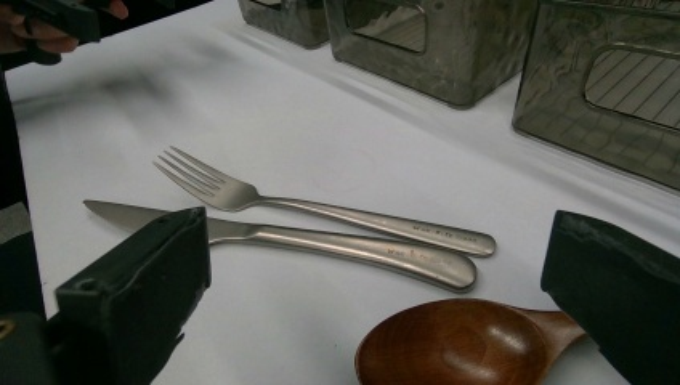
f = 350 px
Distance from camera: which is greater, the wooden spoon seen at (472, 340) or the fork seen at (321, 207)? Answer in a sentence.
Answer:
The more distant is the fork.
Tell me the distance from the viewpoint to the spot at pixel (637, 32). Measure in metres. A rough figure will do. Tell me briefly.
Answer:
Maybe 0.14 m.
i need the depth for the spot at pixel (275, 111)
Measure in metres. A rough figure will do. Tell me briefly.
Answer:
0.27 m or so.
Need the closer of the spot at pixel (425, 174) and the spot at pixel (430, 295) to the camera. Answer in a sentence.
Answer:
I'd say the spot at pixel (430, 295).
